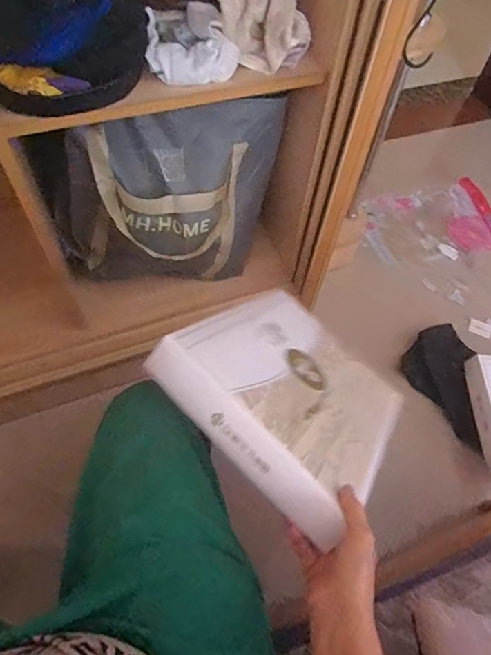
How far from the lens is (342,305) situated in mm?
1308

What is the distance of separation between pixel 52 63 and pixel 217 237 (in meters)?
0.435

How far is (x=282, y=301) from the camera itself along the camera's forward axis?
2.491ft

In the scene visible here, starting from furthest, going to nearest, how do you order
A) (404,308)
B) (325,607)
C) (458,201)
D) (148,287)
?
(458,201)
(404,308)
(148,287)
(325,607)

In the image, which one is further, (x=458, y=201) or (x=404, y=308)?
(x=458, y=201)

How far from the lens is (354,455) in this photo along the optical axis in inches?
21.72

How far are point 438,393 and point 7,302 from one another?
3.340ft

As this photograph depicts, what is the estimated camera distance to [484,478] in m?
0.987

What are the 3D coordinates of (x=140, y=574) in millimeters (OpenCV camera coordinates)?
(-98, 231, 442)

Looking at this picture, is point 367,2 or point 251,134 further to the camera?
point 251,134

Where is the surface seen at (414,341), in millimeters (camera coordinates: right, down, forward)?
(455, 37, 1200)

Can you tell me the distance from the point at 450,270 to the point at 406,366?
366 mm

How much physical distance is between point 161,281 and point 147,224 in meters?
0.235

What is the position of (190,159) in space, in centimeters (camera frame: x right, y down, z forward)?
(-9.9, -30.8, 81.0)

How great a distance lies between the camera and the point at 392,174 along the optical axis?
1.451 metres

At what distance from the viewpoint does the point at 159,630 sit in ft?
1.388

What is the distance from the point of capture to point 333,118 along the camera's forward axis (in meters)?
0.730

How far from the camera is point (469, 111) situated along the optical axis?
1.941m

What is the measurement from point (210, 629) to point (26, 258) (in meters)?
0.773

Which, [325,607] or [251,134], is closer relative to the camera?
[325,607]

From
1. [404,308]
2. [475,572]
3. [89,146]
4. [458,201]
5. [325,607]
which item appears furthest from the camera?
[458,201]

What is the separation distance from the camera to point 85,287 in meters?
1.017

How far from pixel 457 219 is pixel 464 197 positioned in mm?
96
